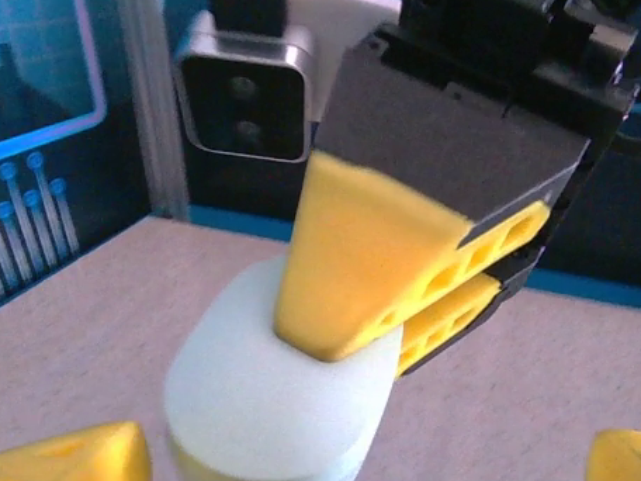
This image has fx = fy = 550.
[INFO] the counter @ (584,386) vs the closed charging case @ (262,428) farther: the counter
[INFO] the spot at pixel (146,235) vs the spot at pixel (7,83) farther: the spot at pixel (146,235)
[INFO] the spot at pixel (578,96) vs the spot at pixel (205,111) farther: the spot at pixel (205,111)
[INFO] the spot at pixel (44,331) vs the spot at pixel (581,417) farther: the spot at pixel (44,331)
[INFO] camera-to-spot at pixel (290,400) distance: 9.3cm
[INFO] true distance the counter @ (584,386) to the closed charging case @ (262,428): 45.9cm
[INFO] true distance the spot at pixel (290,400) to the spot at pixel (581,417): 42.3cm
